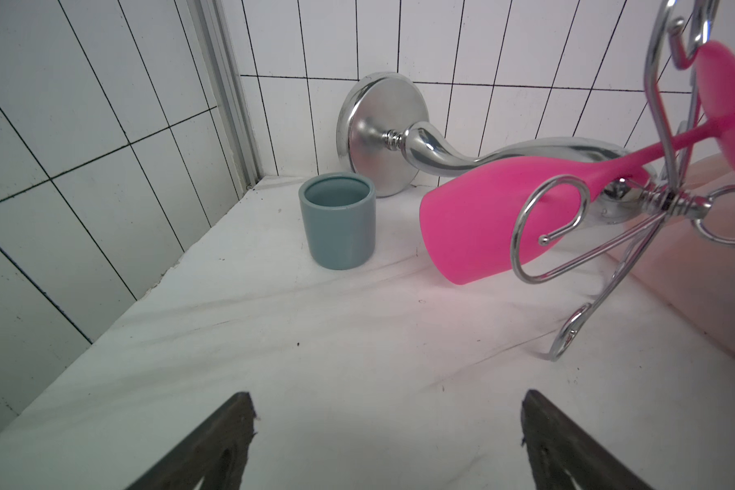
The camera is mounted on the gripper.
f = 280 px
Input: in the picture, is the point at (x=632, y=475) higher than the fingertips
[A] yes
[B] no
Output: [B] no
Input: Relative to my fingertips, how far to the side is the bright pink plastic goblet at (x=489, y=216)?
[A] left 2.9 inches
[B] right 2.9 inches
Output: [B] right 2.9 inches
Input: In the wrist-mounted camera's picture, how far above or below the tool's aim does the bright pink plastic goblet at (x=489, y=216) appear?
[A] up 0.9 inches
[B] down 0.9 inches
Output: [A] up 0.9 inches
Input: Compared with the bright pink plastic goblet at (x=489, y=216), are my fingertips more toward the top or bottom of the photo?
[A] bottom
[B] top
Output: [A] bottom
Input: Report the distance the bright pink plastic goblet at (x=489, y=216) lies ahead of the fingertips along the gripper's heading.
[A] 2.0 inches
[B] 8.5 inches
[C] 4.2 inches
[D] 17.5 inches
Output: [C] 4.2 inches
